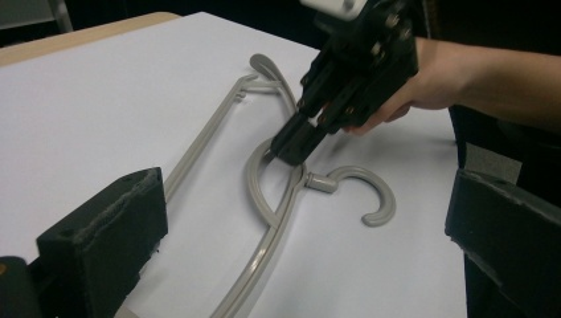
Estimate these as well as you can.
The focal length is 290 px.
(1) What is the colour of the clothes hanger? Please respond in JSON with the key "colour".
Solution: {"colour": "grey"}
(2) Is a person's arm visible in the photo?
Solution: Yes, it is.
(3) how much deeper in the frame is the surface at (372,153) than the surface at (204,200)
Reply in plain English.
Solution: The surface at (372,153) sits deeper in the scene than the surface at (204,200), by 8.6 cm.
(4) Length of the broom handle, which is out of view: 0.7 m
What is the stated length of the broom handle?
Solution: 0.7 m
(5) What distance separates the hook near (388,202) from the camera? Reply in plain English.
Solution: Along the camera's viewing axis, the hook near (388,202) is 26.0 cm out.
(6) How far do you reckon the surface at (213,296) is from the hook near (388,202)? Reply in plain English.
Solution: A straight line from the surface at (213,296) to the hook near (388,202) would be 16.8 cm long.
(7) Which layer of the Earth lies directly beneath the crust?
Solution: The mantle lies directly beneath the Earth's crust.
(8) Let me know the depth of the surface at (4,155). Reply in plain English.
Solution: Looking through the camera, the surface at (4,155) is about 23.3 cm away.
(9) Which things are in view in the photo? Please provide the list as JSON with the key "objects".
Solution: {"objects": ["clothes hanger", "table", "person's arm", "handheld black device", "gripper fingers"]}
